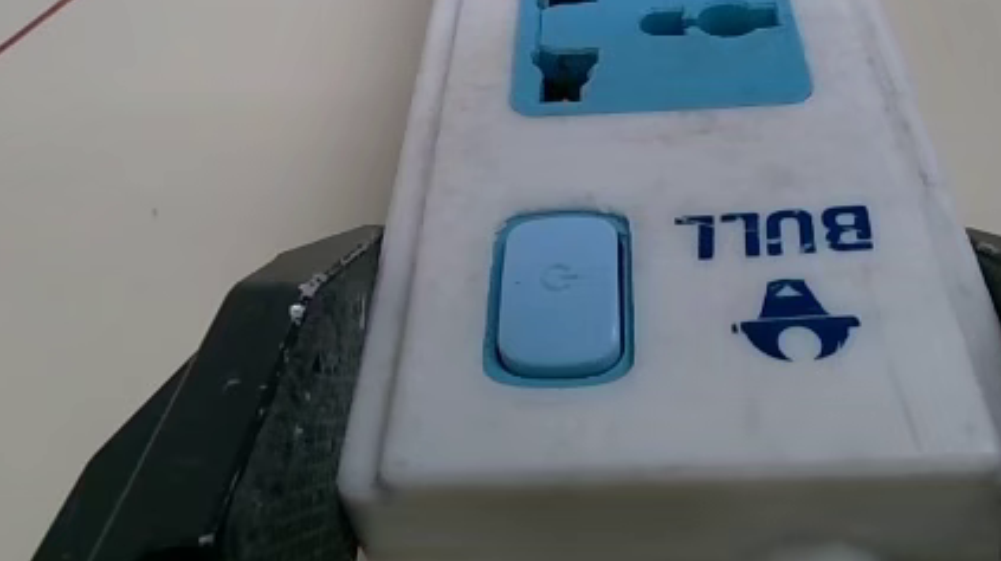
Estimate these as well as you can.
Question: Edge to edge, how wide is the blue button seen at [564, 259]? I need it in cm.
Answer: 1.1cm

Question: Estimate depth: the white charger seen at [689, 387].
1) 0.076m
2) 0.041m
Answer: 1

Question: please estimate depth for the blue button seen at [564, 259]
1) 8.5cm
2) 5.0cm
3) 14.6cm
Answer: 1

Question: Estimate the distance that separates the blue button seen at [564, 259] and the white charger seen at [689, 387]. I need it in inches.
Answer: 0.7in

